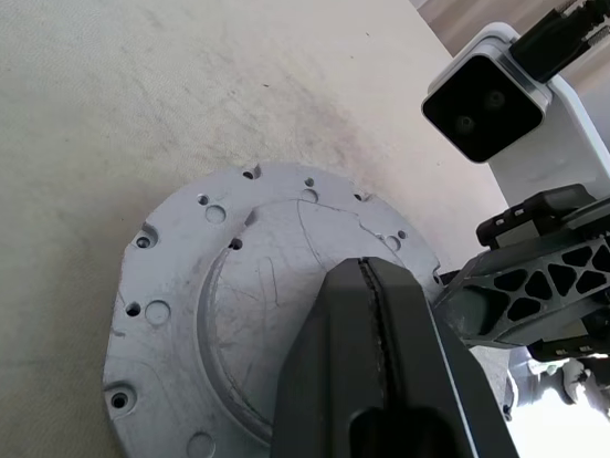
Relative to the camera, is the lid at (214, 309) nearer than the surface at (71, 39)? Yep.
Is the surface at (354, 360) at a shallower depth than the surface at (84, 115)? Yep.
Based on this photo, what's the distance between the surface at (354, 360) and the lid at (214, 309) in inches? 1.5
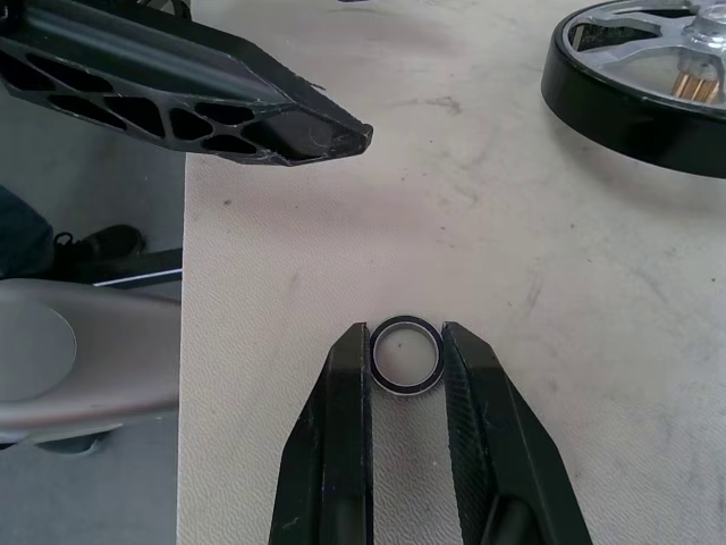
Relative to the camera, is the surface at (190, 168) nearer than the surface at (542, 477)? Nope.
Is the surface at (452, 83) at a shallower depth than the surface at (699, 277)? Nope.
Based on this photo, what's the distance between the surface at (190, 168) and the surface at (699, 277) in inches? 5.7
